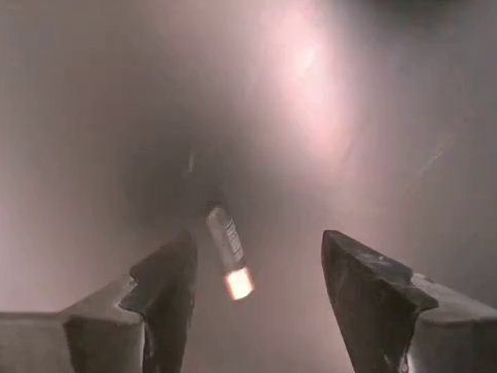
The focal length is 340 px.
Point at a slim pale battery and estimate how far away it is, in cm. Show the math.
Location: (220, 223)
Opposite edges: (214, 206), (244, 296)
Apparent size = √((244 − 214)² + (296 − 206)²) = 95 px
Physical size ≈ 4.6 cm
Depth = focal length × physical size / apparent size = 340 × 4.6 / 95 = 16.5 cm
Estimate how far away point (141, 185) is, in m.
0.17
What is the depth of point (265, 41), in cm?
15.4
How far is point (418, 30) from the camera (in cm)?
15.5
